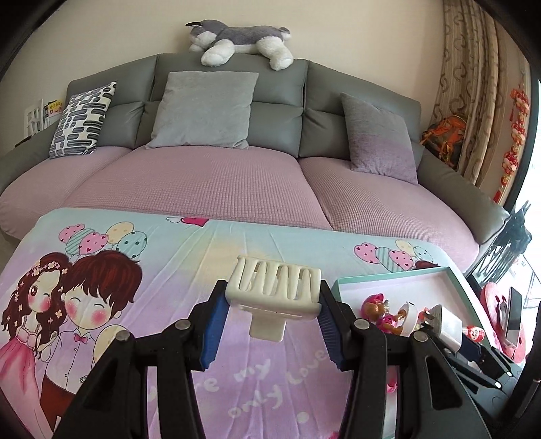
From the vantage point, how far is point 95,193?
15.82 inches

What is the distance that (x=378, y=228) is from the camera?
1.578ft

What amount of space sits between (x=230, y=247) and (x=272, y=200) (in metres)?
0.194

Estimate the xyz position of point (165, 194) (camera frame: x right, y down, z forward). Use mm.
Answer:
(-240, -89, 432)

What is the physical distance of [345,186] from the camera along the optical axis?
61.2 cm

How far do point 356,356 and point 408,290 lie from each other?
12.43 inches

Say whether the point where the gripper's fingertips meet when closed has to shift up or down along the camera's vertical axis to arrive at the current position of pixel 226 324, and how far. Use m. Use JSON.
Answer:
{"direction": "down", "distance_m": 0.074}

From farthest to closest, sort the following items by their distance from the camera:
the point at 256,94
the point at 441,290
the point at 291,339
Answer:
the point at 256,94
the point at 441,290
the point at 291,339

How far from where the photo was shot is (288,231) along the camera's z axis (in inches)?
15.15

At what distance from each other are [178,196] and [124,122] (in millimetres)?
725

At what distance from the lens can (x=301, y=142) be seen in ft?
2.886

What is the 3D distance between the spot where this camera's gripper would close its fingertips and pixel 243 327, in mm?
128

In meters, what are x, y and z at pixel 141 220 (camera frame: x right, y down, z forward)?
(-0.243, -0.024, 0.342)

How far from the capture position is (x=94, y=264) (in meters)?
0.236

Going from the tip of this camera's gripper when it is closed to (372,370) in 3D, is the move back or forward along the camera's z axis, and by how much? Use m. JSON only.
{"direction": "back", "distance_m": 0.082}

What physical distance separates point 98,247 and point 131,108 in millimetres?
872

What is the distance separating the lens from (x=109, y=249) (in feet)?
0.887

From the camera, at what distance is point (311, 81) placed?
0.820 m

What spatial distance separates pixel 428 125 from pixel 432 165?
0.602m

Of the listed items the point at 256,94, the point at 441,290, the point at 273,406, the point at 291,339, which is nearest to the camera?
the point at 273,406

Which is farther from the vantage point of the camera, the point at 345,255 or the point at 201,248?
the point at 345,255

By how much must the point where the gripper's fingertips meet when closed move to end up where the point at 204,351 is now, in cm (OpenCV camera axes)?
(-2.4, 0.9, -6.6)

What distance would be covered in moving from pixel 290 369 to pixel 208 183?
43.7 cm

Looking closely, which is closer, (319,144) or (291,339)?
(291,339)

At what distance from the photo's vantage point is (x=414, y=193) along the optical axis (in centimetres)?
69.3

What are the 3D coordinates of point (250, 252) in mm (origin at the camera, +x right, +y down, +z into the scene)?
(-31, 32, 323)

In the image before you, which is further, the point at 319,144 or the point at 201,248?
the point at 319,144
